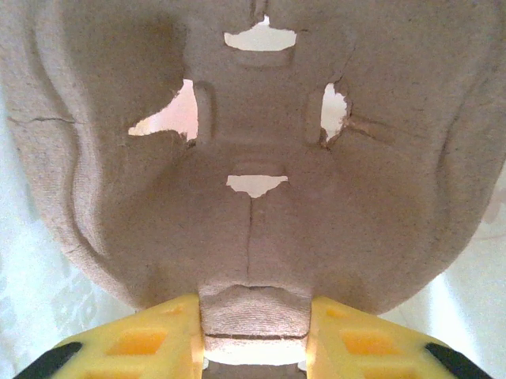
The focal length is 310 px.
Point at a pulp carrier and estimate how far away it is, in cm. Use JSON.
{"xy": [253, 158], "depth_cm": 9.9}
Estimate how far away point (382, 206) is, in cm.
8.7
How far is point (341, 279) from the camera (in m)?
0.086
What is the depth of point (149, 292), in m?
0.087
